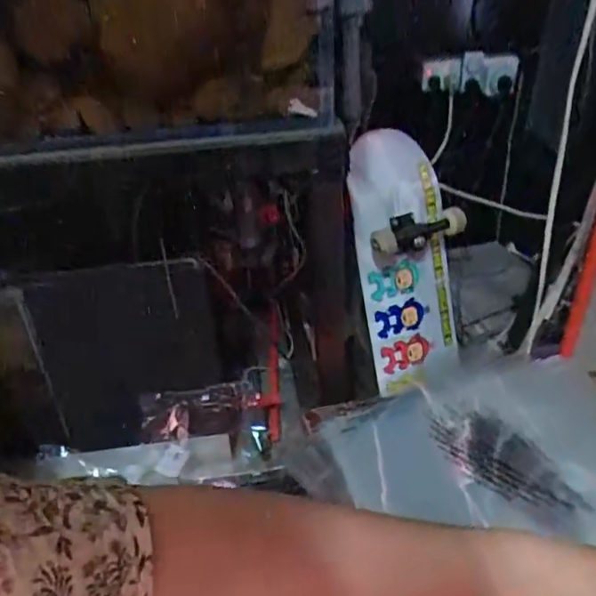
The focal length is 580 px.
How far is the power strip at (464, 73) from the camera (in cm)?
167.4
